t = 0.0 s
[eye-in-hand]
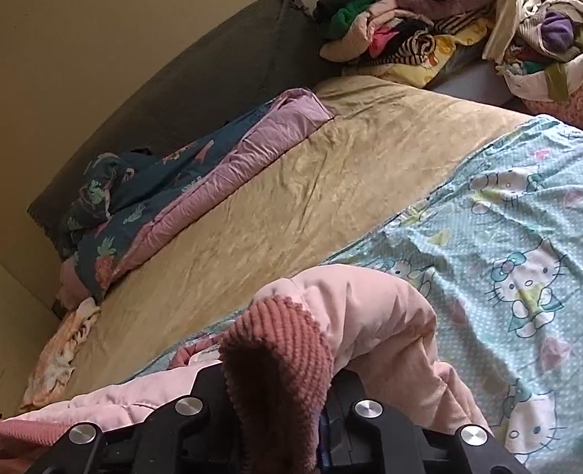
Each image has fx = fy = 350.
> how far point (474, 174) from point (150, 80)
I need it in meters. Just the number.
1.94
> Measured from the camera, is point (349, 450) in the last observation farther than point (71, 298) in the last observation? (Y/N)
N
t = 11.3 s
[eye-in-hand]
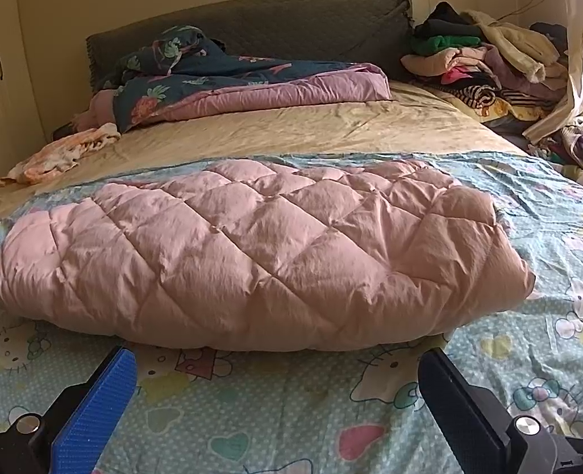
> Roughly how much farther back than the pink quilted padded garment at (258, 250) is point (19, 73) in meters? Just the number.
1.68
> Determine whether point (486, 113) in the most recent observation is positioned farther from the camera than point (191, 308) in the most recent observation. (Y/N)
Y
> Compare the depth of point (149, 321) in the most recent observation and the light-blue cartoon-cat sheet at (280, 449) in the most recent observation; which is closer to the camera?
light-blue cartoon-cat sheet at (280, 449) in the most recent observation
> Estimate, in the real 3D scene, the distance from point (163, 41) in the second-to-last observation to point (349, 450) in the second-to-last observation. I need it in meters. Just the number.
2.26
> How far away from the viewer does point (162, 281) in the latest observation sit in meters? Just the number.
0.27
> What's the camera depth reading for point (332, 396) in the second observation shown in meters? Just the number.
0.26
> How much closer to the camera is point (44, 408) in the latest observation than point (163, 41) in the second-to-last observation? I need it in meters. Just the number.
1.53
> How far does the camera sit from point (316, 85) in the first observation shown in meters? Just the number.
1.76
